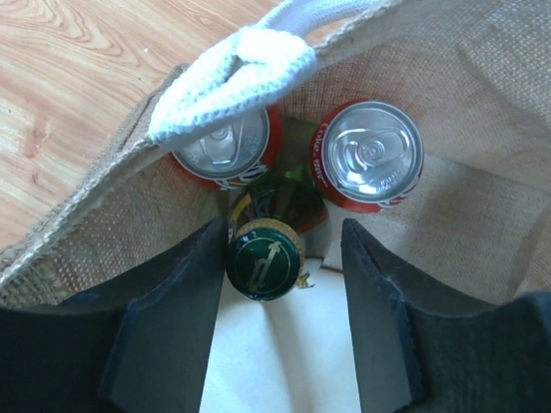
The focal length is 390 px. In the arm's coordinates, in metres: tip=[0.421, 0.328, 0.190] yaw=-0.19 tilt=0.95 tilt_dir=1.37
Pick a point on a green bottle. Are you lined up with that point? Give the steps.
Green bottle: at (266, 257)
Going straight down, the gripper lands at: (283, 227)
Error right in the picture ≈ -0.005 m
Error up in the picture ≈ -0.009 m
Picture right, in the arm's axes = (cos(yaw), sin(yaw)) = (cos(-0.19), sin(-0.19)) = (0.982, -0.189)
Picture up, in the arm's axes = (-sin(yaw), cos(yaw)) = (0.189, 0.982)
Move = error right × picture right + error up × picture up = -0.005 × (0.982, -0.189) + (-0.009) × (0.189, 0.982) = (-0.007, -0.008) m
Goal = tip + move = (0.421, 0.328) + (-0.007, -0.008) = (0.414, 0.320) m
Length of the move = √((-0.007)² + (-0.008)²) = 0.011 m
Lined up (within 0.02 m)? 0.011 < 0.02, so yes
